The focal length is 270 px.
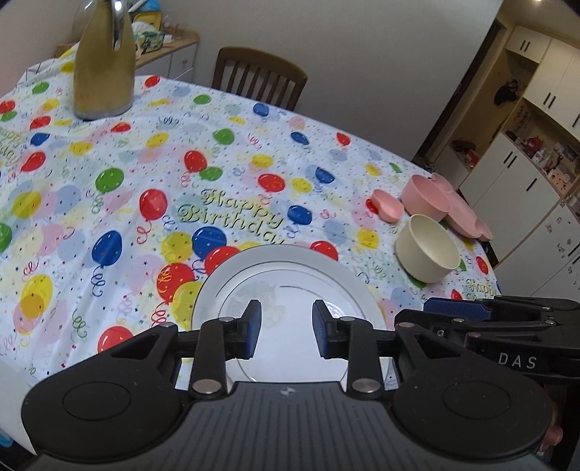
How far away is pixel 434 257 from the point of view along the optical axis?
1.423ft

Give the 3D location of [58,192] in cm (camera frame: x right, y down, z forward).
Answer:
(-31.5, -6.7, 27.1)

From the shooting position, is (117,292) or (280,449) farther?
(117,292)

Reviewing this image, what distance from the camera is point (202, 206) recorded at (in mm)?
351

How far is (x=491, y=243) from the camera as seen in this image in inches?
73.83

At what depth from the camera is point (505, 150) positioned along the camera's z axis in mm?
1771

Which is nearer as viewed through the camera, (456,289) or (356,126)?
(456,289)

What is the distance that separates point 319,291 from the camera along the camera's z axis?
304mm

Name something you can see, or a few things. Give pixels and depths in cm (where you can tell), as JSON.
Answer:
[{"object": "pink bowl", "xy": [428, 198]}, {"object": "wooden chair", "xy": [259, 78], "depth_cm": 110.6}, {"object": "pink tray", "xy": [468, 217], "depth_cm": 59.6}, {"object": "gold jug", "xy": [103, 65], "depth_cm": 32.9}, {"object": "balloon tablecloth", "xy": [163, 203], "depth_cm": 32.3}, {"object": "small pink dish", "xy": [388, 205], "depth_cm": 49.6}]

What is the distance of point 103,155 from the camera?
34.0 cm

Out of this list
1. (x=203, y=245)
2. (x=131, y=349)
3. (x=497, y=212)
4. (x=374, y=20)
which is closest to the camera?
(x=131, y=349)

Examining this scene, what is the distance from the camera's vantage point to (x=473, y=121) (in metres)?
2.378

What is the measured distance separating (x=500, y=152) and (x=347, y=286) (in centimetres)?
259.8

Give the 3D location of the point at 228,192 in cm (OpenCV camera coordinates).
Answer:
(-8.4, -7.0, 38.1)

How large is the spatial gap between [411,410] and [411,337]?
0.040 m

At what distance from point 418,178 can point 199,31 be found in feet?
3.819

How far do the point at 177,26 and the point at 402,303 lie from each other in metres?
1.348

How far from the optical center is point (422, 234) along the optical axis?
438 mm
